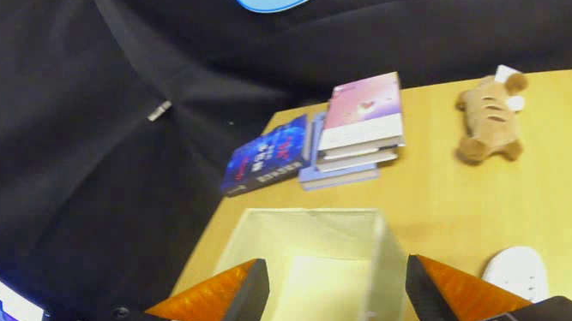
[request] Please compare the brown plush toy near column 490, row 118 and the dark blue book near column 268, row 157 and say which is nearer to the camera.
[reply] brown plush toy
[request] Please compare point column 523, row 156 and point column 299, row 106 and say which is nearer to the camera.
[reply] point column 523, row 156
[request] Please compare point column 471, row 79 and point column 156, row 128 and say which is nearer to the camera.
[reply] point column 471, row 79
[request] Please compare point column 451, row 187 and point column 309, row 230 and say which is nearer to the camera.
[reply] point column 309, row 230
